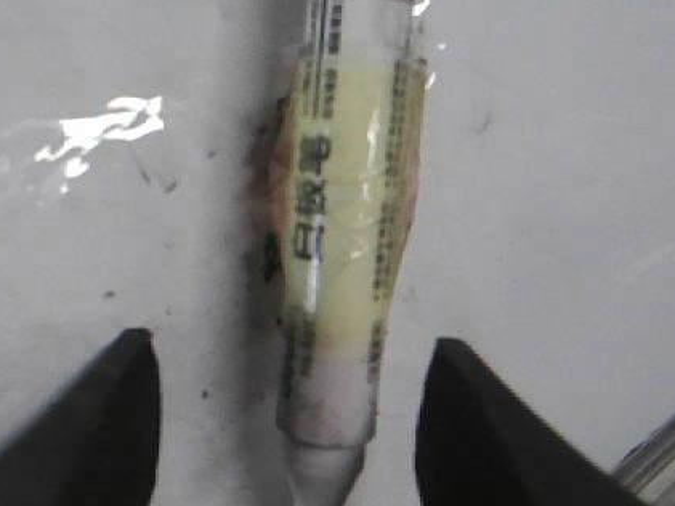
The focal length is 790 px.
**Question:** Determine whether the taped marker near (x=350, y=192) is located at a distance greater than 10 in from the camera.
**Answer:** No.

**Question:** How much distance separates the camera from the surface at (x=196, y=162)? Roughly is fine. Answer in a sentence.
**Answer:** From the lens, the surface at (x=196, y=162) is about 5 in away.

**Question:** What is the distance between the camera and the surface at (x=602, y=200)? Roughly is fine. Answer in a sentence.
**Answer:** From the lens, the surface at (x=602, y=200) is about 7 in away.

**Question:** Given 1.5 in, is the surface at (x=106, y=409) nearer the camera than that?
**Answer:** No.

